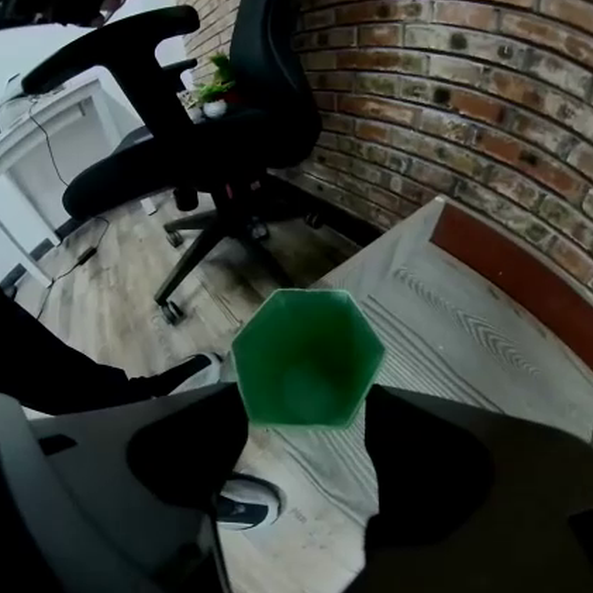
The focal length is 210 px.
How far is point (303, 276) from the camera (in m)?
0.688
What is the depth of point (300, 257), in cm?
73.7
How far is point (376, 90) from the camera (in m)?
0.393
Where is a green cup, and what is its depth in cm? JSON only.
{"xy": [309, 354], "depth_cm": 10.8}
